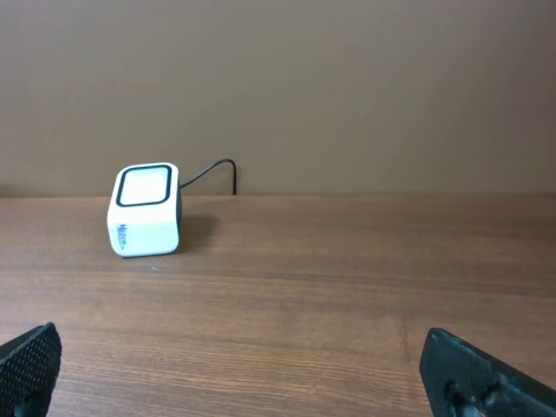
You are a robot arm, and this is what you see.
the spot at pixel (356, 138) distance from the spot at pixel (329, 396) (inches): 15.6
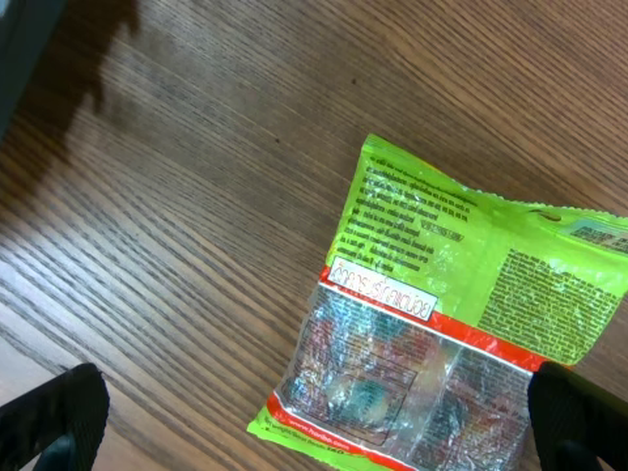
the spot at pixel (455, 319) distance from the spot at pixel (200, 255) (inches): 5.0
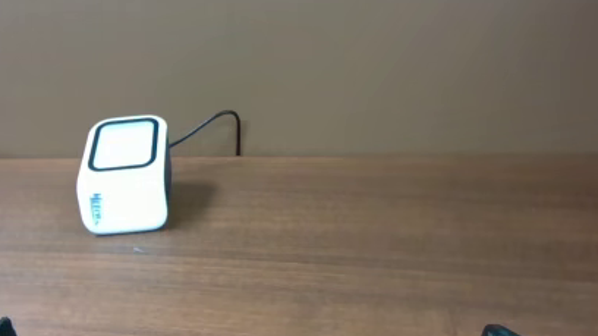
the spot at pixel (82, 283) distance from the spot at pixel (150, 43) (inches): 12.6
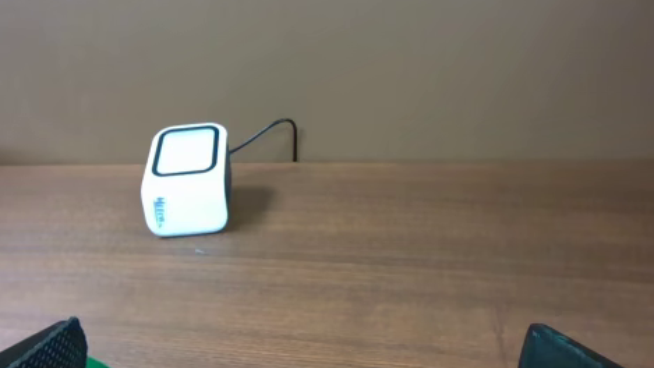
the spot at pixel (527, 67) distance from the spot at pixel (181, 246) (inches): 17.8
